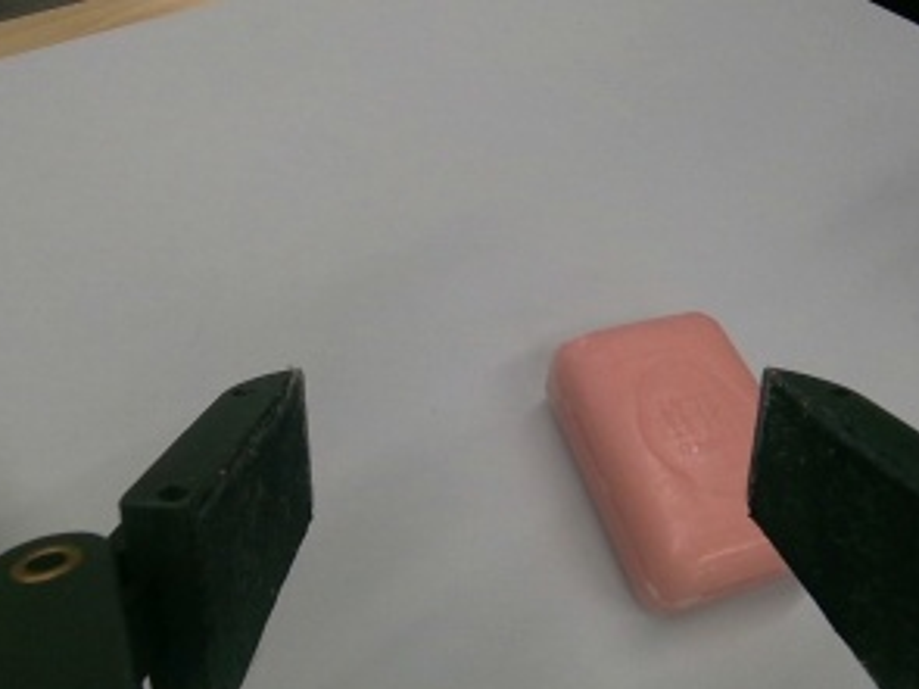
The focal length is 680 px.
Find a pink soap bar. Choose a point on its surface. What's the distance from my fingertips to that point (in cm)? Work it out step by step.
Where the fingertips would meet: pixel (519, 419), depth ≈ 11.4 cm
Pink soap bar: pixel (652, 381), depth ≈ 18.3 cm
Forward = object depth − fingertip depth = 18.3 − 11.4 = 6.9 cm
Right of the fingertips ≈ 4.2 cm
Down from the fingertips ≈ -0.6 cm
Total distance = √(forward² + right² + down²) = √(6.9² + 4.2² + (-0.6)²) = 8.1 cm
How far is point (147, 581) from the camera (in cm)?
6.7
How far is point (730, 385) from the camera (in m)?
0.184
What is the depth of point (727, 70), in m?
0.330
